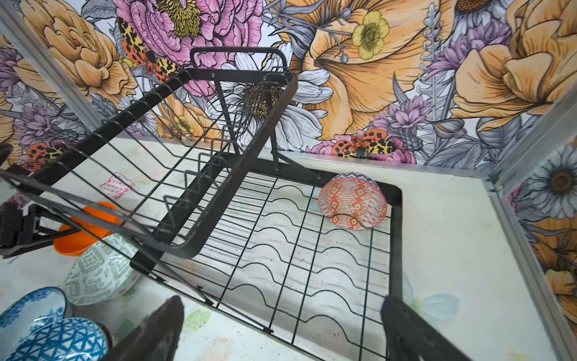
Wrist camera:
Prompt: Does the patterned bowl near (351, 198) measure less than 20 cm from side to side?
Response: Yes.

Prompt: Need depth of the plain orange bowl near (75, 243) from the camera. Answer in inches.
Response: 15.9 in.

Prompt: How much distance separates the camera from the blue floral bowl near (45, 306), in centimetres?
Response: 34.6 cm.

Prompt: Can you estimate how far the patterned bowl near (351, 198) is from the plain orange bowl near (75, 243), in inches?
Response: 21.5 in.

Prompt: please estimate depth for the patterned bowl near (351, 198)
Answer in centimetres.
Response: 35.0 cm.

